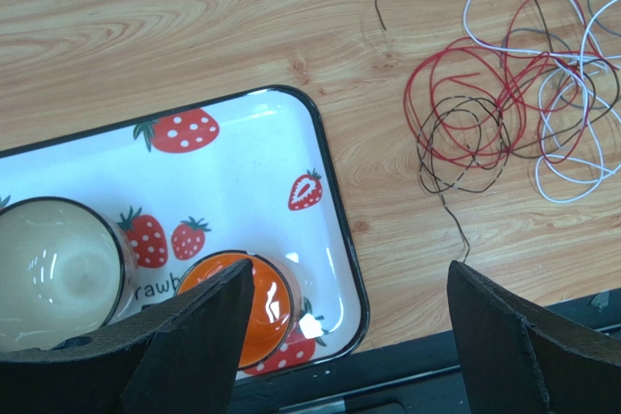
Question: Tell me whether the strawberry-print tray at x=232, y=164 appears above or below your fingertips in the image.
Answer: The strawberry-print tray at x=232, y=164 appears above the fingertips in the image.

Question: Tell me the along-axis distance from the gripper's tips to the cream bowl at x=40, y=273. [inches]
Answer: 4.1 in more.

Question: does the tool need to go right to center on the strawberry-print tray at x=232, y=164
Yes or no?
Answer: no

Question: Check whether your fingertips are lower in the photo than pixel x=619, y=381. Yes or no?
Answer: No.

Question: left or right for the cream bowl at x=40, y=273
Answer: Left, as far as I can tell.

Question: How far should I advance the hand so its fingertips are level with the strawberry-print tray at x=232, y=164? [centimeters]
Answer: It's 20.8 cm.

